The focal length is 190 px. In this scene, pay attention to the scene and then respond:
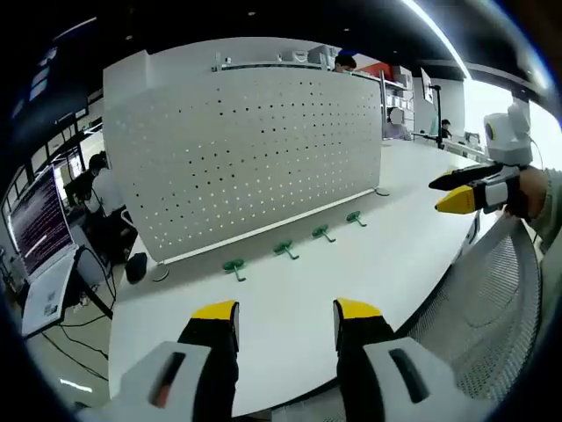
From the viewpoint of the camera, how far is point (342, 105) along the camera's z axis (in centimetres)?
39.8

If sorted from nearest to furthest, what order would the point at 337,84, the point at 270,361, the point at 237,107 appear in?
the point at 270,361 < the point at 237,107 < the point at 337,84

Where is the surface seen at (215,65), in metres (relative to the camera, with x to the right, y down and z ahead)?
(-0.996, -2.171, 1.918)

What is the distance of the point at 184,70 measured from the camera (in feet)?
5.775

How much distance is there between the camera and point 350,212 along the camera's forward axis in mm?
480

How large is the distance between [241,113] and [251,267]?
29.9 centimetres

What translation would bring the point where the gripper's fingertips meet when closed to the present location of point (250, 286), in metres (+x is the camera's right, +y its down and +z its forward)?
(-0.056, 0.074, 0.182)

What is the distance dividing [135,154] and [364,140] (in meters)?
0.573

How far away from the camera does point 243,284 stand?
0.311 meters

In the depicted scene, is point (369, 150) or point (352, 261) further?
point (369, 150)

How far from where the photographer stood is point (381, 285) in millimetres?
268

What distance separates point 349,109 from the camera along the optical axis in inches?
16.18

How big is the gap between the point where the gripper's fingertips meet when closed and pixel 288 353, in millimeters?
149

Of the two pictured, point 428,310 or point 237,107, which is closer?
point 428,310

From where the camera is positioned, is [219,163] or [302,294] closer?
[302,294]

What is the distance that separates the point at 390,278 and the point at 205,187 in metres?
0.388

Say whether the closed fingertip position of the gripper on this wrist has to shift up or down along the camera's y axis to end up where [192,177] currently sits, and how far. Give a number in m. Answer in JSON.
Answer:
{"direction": "up", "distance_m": 0.124}

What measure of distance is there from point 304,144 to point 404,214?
33.0 centimetres

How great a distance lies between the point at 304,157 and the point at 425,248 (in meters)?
0.348

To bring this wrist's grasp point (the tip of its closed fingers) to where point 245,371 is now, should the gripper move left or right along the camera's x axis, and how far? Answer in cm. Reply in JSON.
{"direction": "left", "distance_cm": 4.7}

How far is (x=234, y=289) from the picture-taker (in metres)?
0.301

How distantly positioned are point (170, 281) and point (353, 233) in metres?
0.415

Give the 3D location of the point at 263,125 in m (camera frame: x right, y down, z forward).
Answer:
(-0.041, -0.181, 0.345)

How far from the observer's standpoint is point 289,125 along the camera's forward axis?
0.368 metres

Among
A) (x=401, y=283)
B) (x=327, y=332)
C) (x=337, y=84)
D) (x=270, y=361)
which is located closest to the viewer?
(x=270, y=361)

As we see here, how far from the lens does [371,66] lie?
298.7 cm

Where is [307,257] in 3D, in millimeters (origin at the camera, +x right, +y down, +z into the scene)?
(46, 82, 356)
